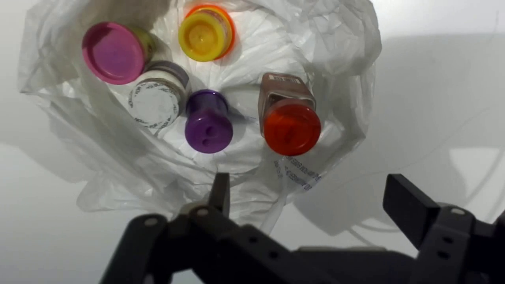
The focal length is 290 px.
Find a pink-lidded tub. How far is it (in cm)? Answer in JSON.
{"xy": [113, 53], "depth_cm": 24.4}
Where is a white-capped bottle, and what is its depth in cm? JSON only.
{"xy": [155, 104], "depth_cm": 23.0}
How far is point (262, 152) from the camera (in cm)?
34.0
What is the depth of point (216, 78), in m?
0.301
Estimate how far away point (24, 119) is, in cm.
33.1
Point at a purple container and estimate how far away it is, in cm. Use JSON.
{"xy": [209, 131], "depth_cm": 26.9}
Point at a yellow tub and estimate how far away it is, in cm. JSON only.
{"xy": [203, 35], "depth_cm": 23.7}
